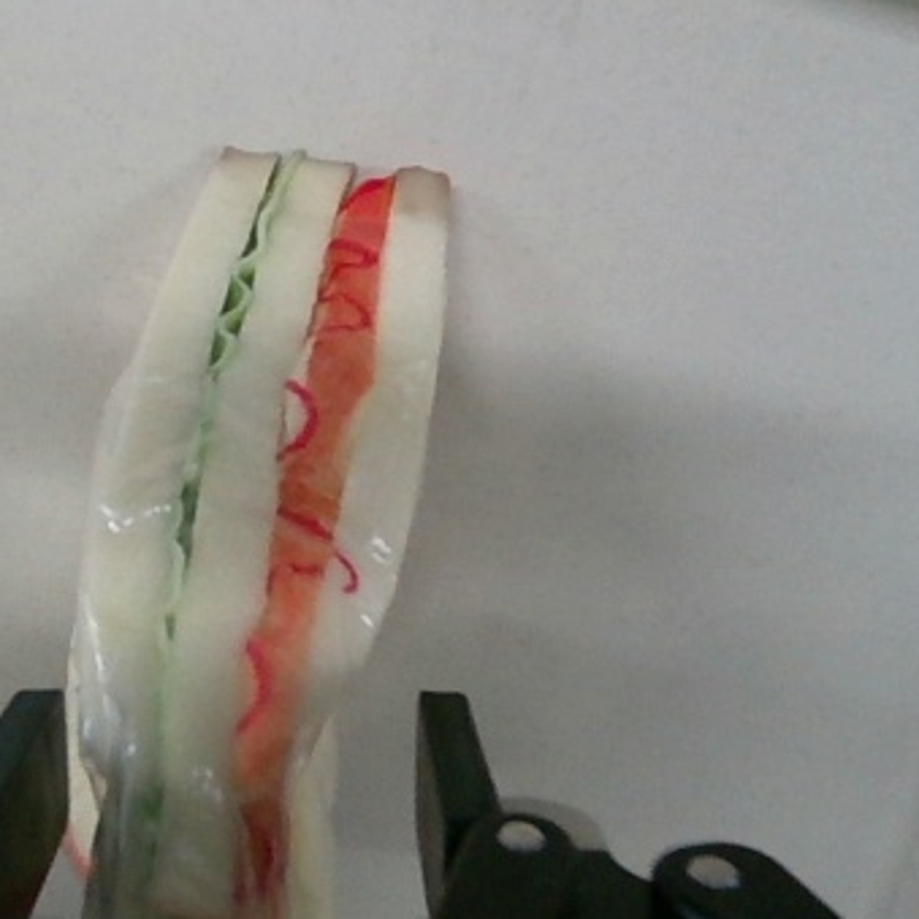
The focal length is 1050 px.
**Question:** how far r the fingers from the sandwich at (264, 605)
Use centimeters. Just the number.
**Answer:** 2.7

